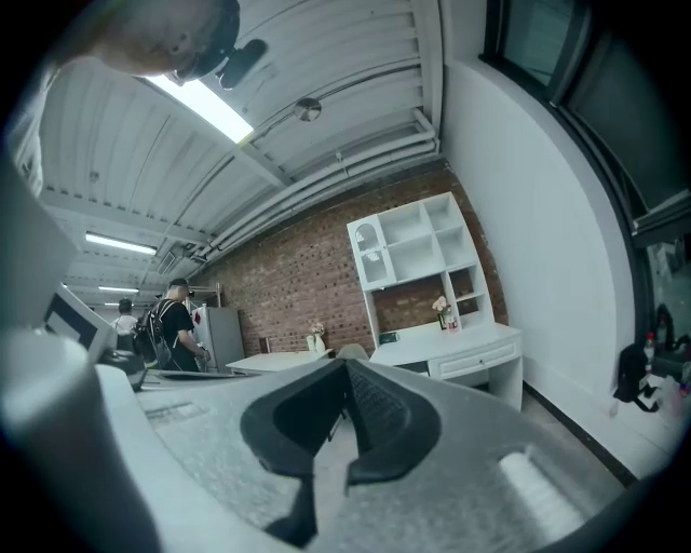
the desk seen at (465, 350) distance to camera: 0.81 m
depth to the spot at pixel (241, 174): 1.65 m
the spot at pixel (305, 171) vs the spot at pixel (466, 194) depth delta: 0.47 m
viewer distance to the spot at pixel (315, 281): 2.00 m
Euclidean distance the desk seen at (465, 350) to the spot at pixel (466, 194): 1.67 m
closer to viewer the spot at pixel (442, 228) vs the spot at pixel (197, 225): the spot at pixel (442, 228)
